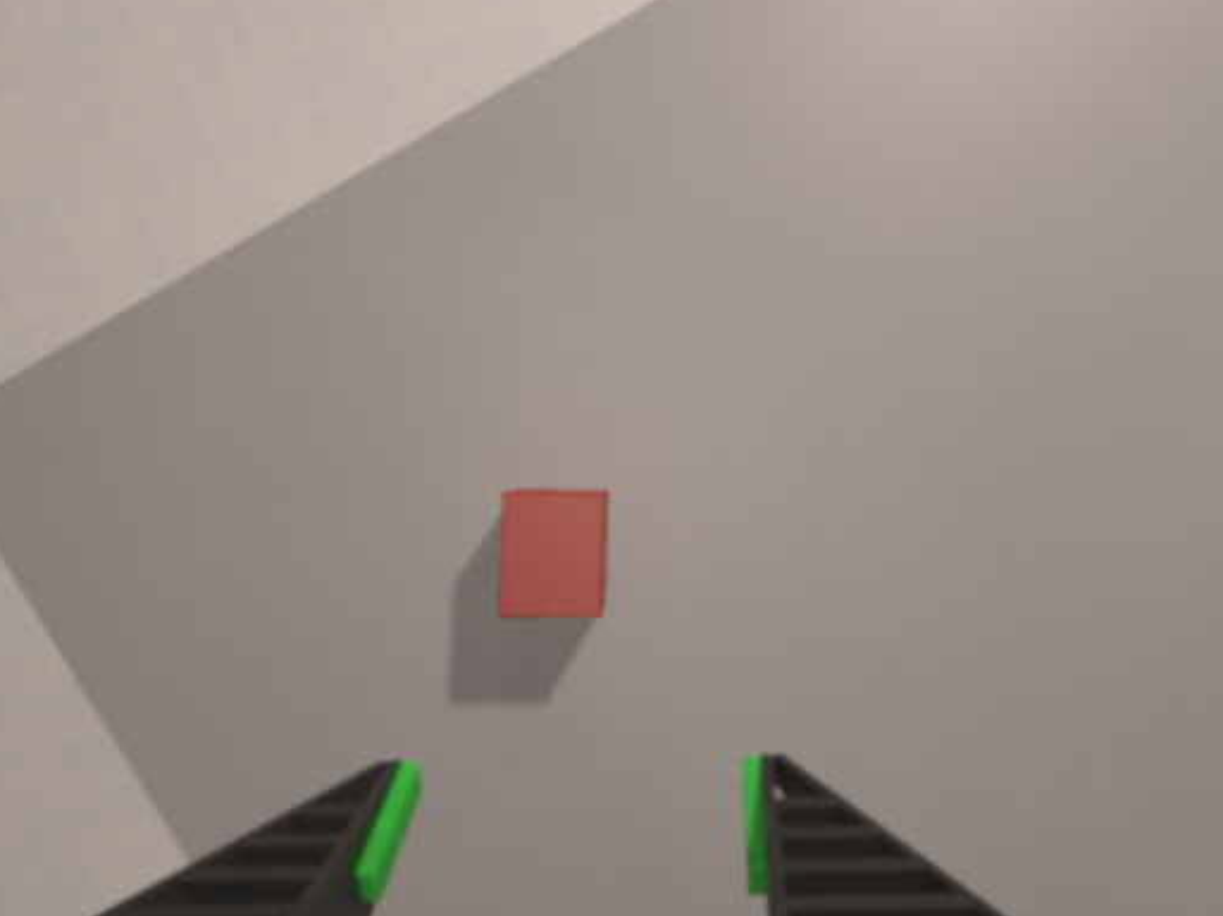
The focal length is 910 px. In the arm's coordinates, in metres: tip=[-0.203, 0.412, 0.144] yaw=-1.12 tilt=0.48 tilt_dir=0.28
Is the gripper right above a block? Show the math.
Block: pixel (554, 554)
Spot straight below the gripper: (613, 613)
Offset right in the image ≈ -0.014 m
Offset up in the image ≈ 0.020 m
Image right, in the arm's axes = (cos(yaw), sin(yaw)) = (cos(-1.12), sin(-1.12)) = (0.436, -0.900)
Image up, in the arm's axes = (-sin(yaw), cos(yaw)) = (0.900, 0.436)
Move = offset right · image right + offset up · image up = -0.014 · (0.436, -0.900) + 0.020 · (0.900, 0.436) = (0.012, 0.021) m
Goal = tip + move = (-0.203, 0.412) + (0.012, 0.021) = (-0.191, 0.433) m
Length of the move = √(0.012² + 0.021²) = 0.024 m
Lined up (within 0.02 m)? 0.024 ≥ 0.02, so no
